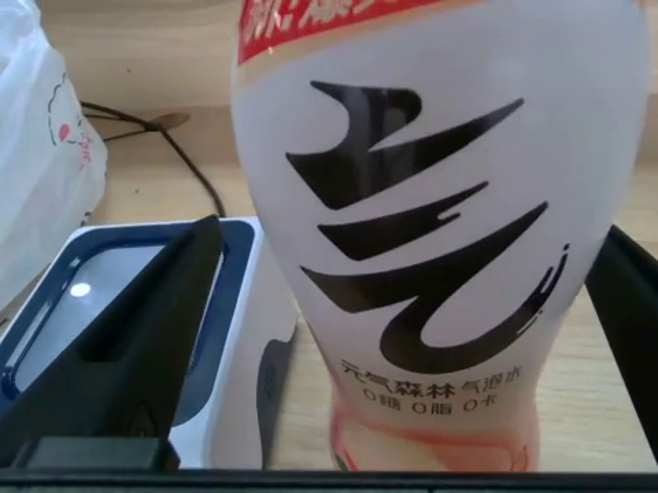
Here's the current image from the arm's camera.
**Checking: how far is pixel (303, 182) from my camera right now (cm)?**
6.5 centimetres

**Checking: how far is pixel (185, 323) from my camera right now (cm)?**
10.0 centimetres

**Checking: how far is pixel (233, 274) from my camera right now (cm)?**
18.2 centimetres

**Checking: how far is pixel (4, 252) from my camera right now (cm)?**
27.1 centimetres

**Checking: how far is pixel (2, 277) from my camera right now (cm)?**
27.5 centimetres

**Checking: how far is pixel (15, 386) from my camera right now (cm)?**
16.4 centimetres

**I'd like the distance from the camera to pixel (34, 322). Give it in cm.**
18.2 centimetres

